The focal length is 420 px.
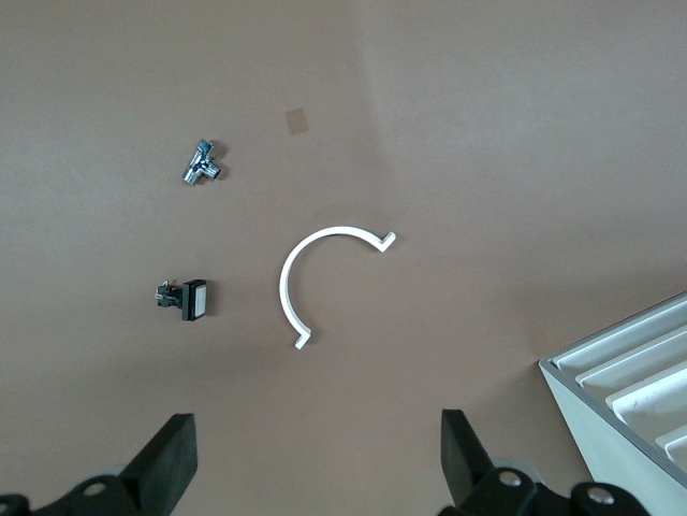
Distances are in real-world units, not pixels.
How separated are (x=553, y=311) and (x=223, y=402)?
0.479 metres

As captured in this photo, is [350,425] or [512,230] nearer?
[512,230]

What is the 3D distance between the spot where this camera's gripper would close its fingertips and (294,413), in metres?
0.459

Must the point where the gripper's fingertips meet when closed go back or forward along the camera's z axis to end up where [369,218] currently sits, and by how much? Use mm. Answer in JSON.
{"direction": "forward", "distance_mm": 387}

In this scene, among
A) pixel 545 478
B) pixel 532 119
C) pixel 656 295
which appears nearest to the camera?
pixel 532 119

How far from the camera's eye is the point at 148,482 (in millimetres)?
116

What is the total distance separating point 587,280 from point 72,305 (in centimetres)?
70.8

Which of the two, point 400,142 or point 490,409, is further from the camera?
point 490,409

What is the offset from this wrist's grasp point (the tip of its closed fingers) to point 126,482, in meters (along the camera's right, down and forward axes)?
(-0.050, -0.003, -0.052)

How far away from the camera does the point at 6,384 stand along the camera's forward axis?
58.2 centimetres

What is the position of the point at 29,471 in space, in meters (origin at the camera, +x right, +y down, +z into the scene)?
(-0.461, 0.303, 0.601)

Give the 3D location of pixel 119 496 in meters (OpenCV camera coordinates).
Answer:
(-0.055, 0.057, 0.101)

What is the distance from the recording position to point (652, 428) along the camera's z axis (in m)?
0.420

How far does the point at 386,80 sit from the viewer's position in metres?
0.526

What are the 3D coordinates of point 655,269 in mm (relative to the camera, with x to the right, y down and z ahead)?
(423, 9, 564)

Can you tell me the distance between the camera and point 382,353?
1.903 ft

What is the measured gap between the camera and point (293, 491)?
2.004ft

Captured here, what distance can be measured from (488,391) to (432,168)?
1.061 feet

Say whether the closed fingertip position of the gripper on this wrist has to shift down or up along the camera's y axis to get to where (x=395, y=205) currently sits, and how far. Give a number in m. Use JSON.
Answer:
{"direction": "up", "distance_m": 0.137}

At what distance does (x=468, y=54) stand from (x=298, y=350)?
0.447m

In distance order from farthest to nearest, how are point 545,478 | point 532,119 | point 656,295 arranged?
1. point 545,478
2. point 656,295
3. point 532,119

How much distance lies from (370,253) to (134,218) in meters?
0.317

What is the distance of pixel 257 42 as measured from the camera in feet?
1.698

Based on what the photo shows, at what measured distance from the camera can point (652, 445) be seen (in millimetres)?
380

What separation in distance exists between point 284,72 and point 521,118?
1.011 ft

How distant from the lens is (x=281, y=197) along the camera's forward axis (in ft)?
1.792
